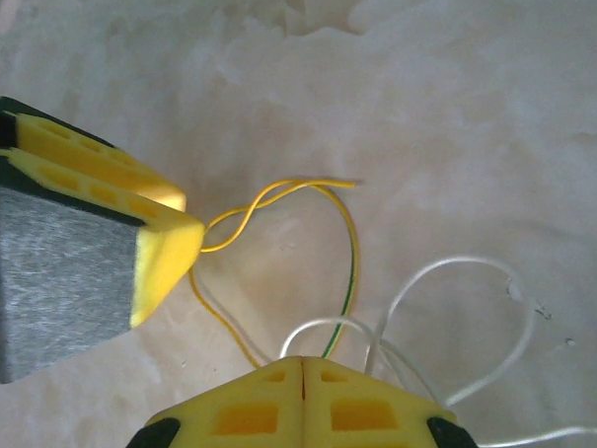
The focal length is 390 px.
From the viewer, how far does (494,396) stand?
100 mm

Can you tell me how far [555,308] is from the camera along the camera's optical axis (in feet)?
0.318

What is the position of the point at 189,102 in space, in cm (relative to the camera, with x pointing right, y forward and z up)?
(-5.2, 18.5, 5.8)

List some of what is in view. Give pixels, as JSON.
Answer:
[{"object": "white cable", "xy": [457, 261]}, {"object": "yellow cable", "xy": [280, 192]}]

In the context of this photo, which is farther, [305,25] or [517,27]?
[305,25]

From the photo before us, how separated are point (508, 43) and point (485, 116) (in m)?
0.023

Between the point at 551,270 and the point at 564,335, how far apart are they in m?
0.016

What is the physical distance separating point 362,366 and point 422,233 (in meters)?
0.045

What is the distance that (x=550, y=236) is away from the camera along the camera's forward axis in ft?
0.331

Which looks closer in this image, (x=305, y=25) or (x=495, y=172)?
(x=495, y=172)

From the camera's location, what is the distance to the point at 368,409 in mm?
70

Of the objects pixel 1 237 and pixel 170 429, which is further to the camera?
pixel 1 237

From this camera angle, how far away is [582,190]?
0.099 metres

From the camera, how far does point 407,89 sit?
130 mm

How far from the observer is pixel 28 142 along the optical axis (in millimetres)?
125

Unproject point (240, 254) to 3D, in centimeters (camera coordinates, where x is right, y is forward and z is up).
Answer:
(-2.3, 15.1, -1.2)

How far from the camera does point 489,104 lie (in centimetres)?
11.5

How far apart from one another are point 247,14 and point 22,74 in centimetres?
21.6
